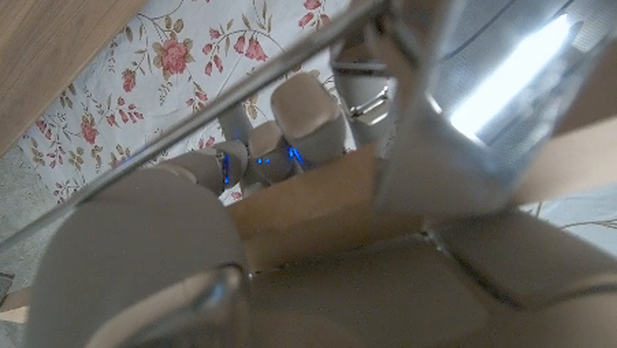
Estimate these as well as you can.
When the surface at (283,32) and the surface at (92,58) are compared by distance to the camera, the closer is the surface at (283,32).
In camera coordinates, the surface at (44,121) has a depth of 0.64 metres.
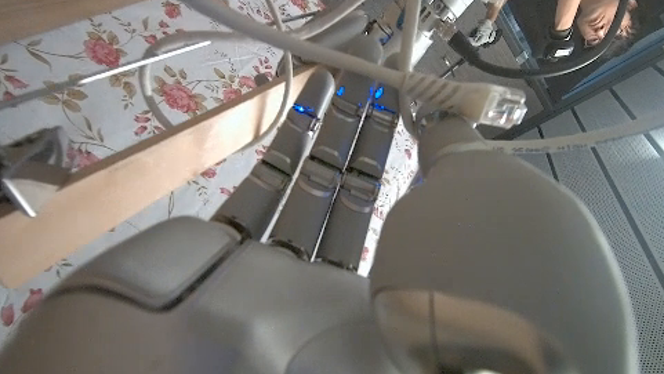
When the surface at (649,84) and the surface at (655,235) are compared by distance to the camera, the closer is the surface at (655,235).
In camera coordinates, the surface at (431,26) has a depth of 0.27 metres.
